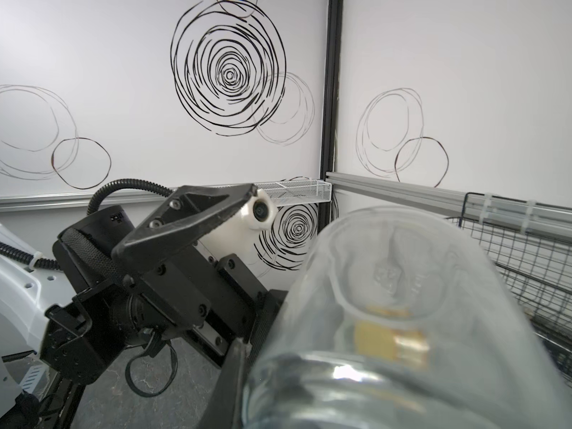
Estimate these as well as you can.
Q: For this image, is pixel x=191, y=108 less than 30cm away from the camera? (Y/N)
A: N
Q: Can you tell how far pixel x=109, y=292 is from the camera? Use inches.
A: 7.7
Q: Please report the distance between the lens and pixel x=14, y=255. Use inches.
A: 8.6
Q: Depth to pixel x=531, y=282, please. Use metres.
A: 0.391
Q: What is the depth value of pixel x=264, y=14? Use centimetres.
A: 63.7
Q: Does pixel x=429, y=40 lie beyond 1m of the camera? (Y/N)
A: N
